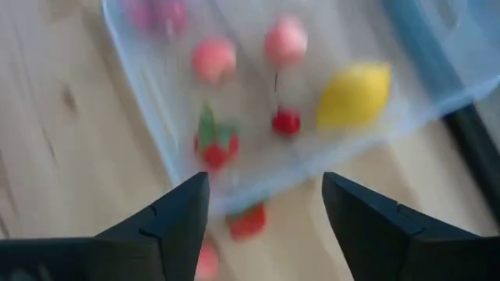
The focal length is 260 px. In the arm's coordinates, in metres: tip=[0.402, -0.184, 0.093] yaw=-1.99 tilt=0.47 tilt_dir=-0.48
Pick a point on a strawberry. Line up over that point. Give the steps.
Strawberry: at (247, 222)
Where the gripper would land: (259, 177)
Offset right in the image ≈ -0.010 m
Offset up in the image ≈ -0.031 m
Image right, in the arm's axes = (cos(yaw), sin(yaw)) = (cos(-1.99), sin(-1.99)) = (-0.407, -0.913)
Image up, in the arm's axes = (-sin(yaw), cos(yaw)) = (0.913, -0.407)
Move = offset right · image right + offset up · image up = -0.010 · (-0.407, -0.913) + (-0.031) · (0.913, -0.407) = (-0.024, 0.022) m
Goal = tip + move = (0.402, -0.184) + (-0.024, 0.022) = (0.378, -0.162) m
Length of the move = √((-0.024)² + 0.022²) = 0.033 m
Lined up to begin with (within 0.02 m)? 0.033 ≥ 0.02, so no
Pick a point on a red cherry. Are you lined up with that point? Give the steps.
Red cherry: at (287, 117)
Where the gripper would land: (259, 177)
Offset right in the image ≈ 0.020 m
Offset up in the image ≈ 0.046 m
Image right, in the arm's axes = (cos(yaw), sin(yaw)) = (cos(-1.99), sin(-1.99)) = (-0.407, -0.913)
Image up, in the arm's axes = (-sin(yaw), cos(yaw)) = (0.913, -0.407)
Move = offset right · image right + offset up · image up = 0.020 · (-0.407, -0.913) + 0.046 · (0.913, -0.407) = (0.034, -0.037) m
Goal = tip + move = (0.402, -0.184) + (0.034, -0.037) = (0.436, -0.221) m
Length of the move = √(0.034² + (-0.037)²) = 0.050 m
Lined up (within 0.02 m)? 0.050 ≥ 0.02, so no
